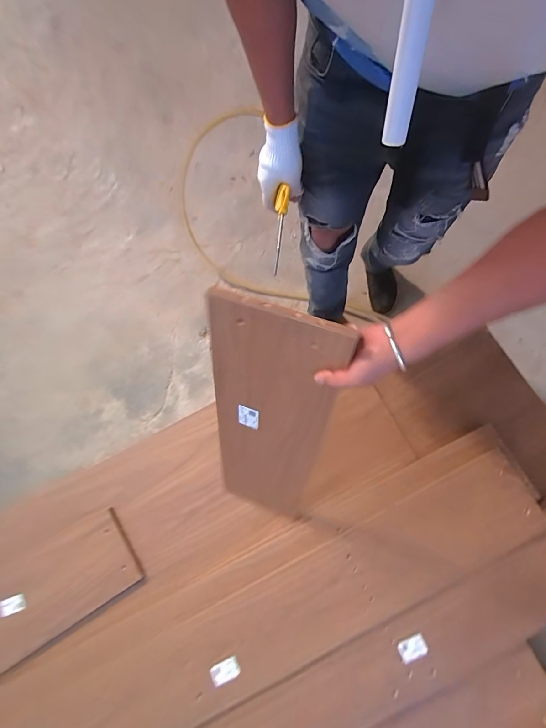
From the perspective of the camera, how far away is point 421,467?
2.920 feet

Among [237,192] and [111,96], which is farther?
[111,96]

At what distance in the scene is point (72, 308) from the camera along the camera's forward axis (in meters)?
1.255

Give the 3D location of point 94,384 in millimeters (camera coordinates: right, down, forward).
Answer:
(-633, 72, 1181)

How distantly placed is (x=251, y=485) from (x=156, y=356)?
23.48 inches

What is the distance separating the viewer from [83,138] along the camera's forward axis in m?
1.387

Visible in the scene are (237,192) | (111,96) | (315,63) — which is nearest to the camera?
(315,63)

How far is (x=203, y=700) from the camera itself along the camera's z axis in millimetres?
792

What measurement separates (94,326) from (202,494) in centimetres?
75.8

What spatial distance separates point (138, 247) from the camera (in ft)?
4.329

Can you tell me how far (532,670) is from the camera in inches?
30.95

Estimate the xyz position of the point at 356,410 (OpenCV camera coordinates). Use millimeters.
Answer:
(238, 133, 947)

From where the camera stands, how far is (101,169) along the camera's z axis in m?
1.360

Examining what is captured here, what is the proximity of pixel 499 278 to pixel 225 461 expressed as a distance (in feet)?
2.174

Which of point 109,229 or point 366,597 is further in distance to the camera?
point 109,229

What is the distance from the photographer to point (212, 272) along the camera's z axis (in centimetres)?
124.8

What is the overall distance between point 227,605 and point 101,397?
0.779 metres

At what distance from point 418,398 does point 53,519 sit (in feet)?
3.591

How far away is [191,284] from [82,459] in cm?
71.1

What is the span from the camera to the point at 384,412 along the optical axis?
943 millimetres

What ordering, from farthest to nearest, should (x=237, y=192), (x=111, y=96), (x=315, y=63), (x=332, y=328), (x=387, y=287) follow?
(x=111, y=96)
(x=237, y=192)
(x=387, y=287)
(x=315, y=63)
(x=332, y=328)

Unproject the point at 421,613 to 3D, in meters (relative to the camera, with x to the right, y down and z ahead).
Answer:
(0.359, 0.605, 0.808)

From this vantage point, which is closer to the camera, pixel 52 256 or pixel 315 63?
pixel 315 63
